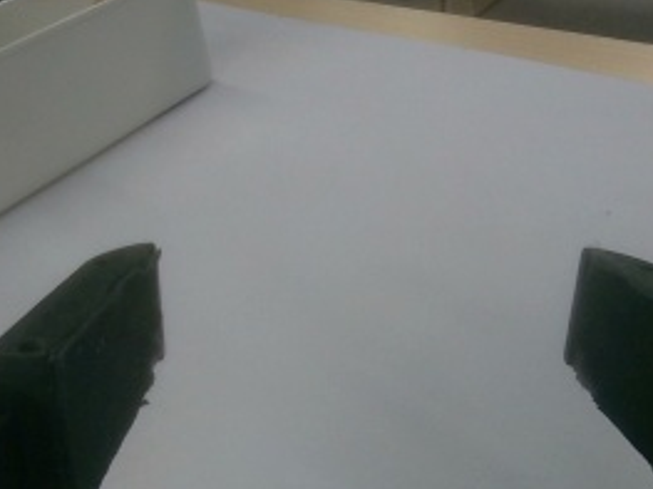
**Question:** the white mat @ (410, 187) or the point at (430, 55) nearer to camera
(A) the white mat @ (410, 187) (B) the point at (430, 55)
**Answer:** (A)

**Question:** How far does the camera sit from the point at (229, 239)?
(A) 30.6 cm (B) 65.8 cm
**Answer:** (A)

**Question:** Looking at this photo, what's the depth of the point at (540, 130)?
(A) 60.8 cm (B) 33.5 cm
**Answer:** (B)

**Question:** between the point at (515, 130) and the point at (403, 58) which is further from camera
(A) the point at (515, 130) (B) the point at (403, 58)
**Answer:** (B)

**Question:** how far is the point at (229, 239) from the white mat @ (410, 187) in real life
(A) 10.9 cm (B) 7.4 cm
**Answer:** (A)

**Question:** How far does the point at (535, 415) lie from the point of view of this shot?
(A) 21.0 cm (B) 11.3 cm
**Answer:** (A)

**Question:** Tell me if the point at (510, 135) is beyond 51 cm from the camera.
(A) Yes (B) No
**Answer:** (B)

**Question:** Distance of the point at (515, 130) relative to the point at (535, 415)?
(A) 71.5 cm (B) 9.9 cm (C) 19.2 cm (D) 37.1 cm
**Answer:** (C)

